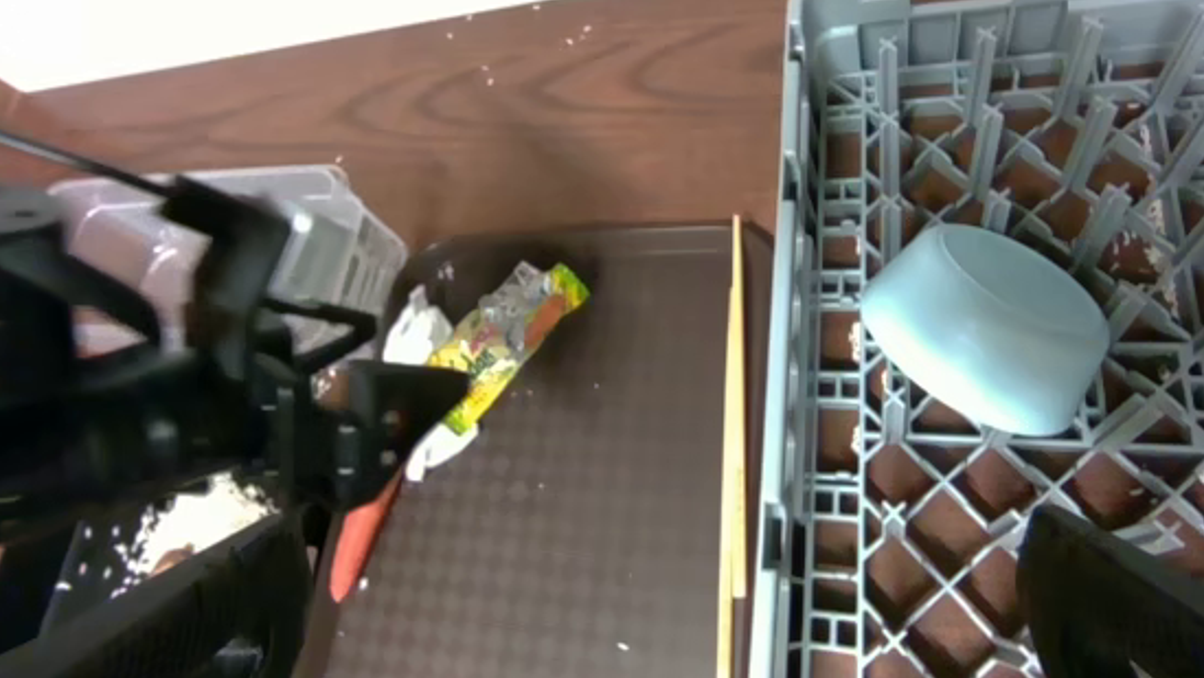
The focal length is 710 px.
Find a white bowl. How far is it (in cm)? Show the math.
Pixel: (983, 321)
Opposite edges: (889, 267), (1086, 385)
Apparent span = sqrt((1086 - 889)^2 + (385 - 267)^2) = 230 px
Actual span: about 10.1 cm
Depth = focal length * actual span / apparent span = 710 * 10.1 / 230 = 31.2 cm
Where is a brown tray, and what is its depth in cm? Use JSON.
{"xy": [544, 558], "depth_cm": 44.7}
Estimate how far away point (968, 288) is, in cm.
31.2
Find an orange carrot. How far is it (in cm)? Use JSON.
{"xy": [354, 551], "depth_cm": 47.0}
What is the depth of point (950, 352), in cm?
31.4
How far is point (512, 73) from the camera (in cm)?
62.4
